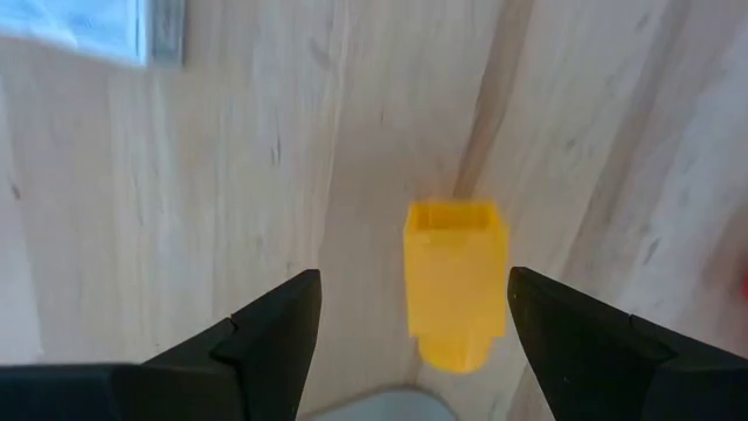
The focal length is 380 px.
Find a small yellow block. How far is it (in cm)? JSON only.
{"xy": [456, 241], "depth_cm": 11.9}
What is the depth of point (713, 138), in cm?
12.2
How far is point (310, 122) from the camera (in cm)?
14.1
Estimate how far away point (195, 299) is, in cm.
17.8
